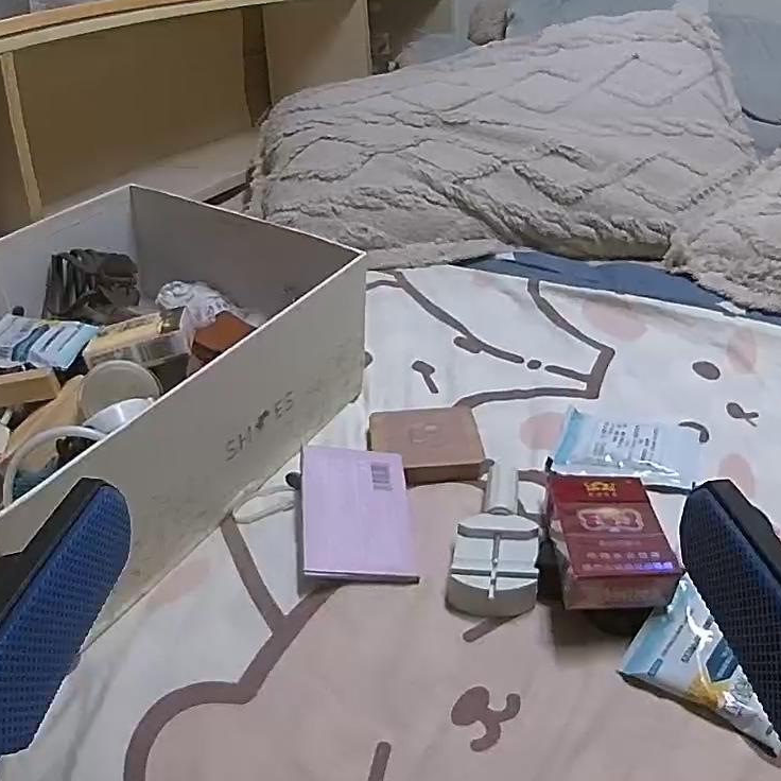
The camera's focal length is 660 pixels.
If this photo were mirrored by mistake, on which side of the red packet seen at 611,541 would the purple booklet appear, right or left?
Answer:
right
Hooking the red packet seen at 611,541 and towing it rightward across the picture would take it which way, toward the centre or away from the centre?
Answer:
away from the centre
